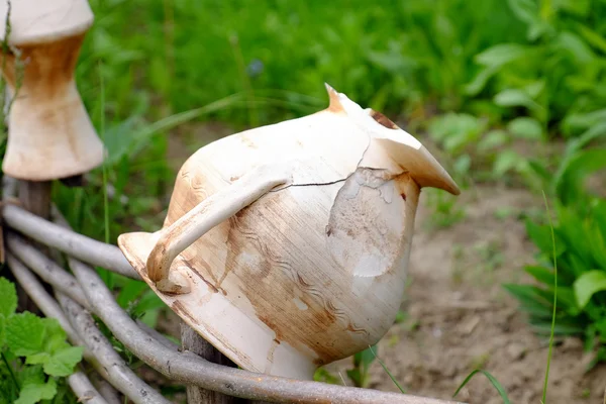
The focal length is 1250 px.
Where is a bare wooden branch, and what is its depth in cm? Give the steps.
Pixel: (212, 371)
Endpoints: (70, 265), (442, 401)
Span in pixels = √((442 − 70)² + (401 − 265)²) = 396 px
Real span ≈ 29.1 cm
Distance = focal length × real span / span in pixels = 1250 × 29.1 / 396 = 91.9 cm
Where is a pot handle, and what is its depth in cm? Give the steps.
Pixel: (207, 222)
Endpoints: (148, 276), (282, 164)
Span in pixels = √((282 − 148)² + (276 − 164)²) = 175 px
Real span ≈ 12.1 cm
Distance = focal length × real span / span in pixels = 1250 × 12.1 / 175 = 86.4 cm
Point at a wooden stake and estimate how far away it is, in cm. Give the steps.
Pixel: (39, 208)
Endpoints: (29, 310), (36, 181)
Span in pixels = √((36 − 29)² + (310 − 181)²) = 129 px
Real span ≈ 12.6 cm
Distance = focal length × real span / span in pixels = 1250 × 12.6 / 129 = 122.1 cm
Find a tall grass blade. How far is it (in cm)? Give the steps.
Pixel: (104, 170)
Endpoints: (100, 61), (110, 287)
Span in pixels = √((110 − 100)² + (287 − 61)²) = 226 px
Real span ≈ 20.8 cm
Distance = focal length × real span / span in pixels = 1250 × 20.8 / 226 = 115.0 cm
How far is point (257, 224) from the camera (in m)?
0.883
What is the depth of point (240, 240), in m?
0.890
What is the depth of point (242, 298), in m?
0.897
